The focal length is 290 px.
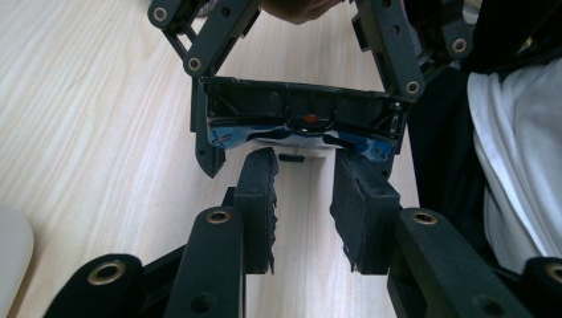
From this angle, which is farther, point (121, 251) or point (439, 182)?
point (439, 182)

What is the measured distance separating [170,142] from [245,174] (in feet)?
0.531

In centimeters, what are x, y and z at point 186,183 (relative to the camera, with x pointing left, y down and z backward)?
(7.0, 1.8, -21.2)

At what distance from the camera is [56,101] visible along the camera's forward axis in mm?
248

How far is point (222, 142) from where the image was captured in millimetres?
113

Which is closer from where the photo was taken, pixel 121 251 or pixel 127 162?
pixel 121 251

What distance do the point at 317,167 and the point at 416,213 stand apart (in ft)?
0.492

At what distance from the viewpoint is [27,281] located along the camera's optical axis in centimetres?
17.7

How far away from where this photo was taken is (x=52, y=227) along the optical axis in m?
0.194

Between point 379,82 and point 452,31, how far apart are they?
0.163 m

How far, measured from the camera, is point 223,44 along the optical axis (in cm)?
11.3

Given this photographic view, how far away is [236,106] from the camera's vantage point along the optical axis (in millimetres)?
91

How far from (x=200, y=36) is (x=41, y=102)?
222 mm

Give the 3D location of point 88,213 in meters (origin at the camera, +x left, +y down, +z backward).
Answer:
(0.135, 0.038, -0.199)

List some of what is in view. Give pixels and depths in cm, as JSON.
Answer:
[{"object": "toy car", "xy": [298, 109], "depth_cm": 9.0}]

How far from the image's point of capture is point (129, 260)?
6.1cm

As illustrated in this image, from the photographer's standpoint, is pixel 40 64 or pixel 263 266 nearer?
pixel 263 266

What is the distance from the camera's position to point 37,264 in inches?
7.17
